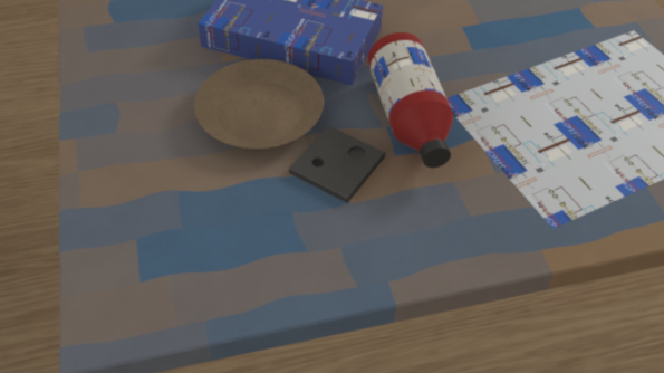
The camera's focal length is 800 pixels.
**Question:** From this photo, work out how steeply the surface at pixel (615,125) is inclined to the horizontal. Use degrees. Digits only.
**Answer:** 0

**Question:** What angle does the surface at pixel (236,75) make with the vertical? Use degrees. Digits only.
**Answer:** 58

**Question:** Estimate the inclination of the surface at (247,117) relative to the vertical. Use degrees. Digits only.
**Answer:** 90

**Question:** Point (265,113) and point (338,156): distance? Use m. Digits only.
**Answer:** 0.11

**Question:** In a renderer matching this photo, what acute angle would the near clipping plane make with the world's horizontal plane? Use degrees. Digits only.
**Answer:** 40

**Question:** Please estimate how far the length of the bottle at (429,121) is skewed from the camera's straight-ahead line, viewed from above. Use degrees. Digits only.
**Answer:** 13

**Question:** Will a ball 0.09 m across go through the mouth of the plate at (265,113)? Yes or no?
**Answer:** yes

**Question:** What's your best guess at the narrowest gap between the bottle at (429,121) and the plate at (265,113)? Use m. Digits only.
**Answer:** 0.06

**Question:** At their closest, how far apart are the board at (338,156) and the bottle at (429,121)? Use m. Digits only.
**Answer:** 0.02

